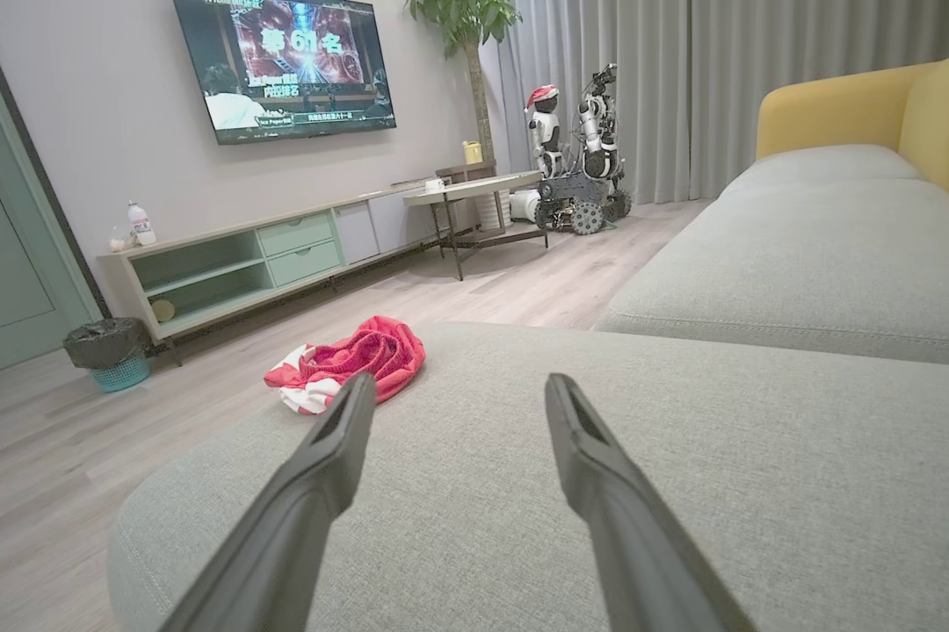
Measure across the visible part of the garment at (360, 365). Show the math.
Physical size ≈ 16.2 cm
Edge pixels: (281, 398), (421, 341)
Size in the image = √((421 − 281)² + (398 − 341)²) = 151 px
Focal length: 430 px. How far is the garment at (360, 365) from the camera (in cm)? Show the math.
Distance from the camera = focal length × physical size ÷ size in the image = 430 × 16.2 ÷ 151 = 46.1 cm
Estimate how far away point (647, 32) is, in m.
3.055
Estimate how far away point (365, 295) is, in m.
2.402
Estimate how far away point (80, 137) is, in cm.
172.4
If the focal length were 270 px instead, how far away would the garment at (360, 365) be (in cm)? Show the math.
Distance from the camera = focal length × physical size ÷ size in the image = 270 × 16.2 ÷ 151 = 29.0 cm
